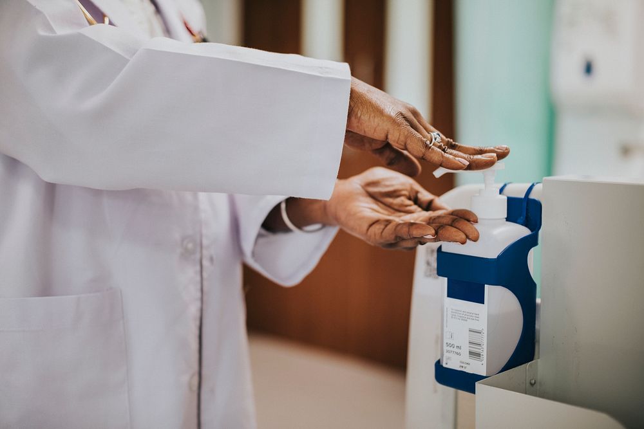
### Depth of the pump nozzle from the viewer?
Roughly 914 millimetres from the viewpoint.

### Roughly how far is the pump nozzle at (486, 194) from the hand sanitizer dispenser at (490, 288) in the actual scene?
108 millimetres

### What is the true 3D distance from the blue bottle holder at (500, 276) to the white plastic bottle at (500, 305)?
Straight line: 35 millimetres.

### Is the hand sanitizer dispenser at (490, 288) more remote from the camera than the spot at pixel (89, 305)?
No

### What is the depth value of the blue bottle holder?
I'd say 865 millimetres.

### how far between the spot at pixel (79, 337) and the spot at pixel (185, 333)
That's roughly 161 millimetres.

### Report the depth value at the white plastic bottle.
The camera is 879 millimetres from the white plastic bottle.

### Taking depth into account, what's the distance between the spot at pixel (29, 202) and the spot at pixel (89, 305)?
It's about 142 millimetres.

